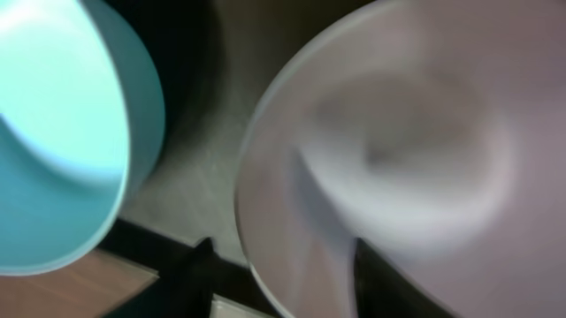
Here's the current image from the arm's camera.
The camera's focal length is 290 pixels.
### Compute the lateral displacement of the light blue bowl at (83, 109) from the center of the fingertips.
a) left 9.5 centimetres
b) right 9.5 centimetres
a

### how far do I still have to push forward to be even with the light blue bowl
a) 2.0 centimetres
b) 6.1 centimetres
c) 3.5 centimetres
b

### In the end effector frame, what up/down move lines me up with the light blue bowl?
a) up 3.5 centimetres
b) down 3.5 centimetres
a

